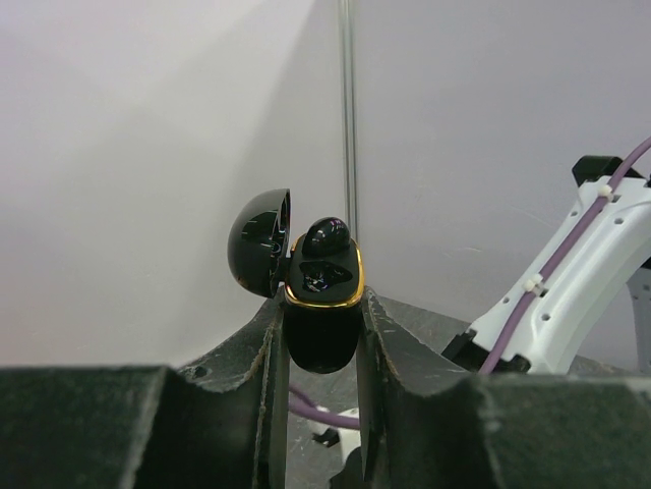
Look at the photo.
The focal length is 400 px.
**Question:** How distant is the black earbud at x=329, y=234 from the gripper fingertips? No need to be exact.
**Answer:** approx 3 cm

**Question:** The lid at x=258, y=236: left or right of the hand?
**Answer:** It's left for the lid at x=258, y=236.

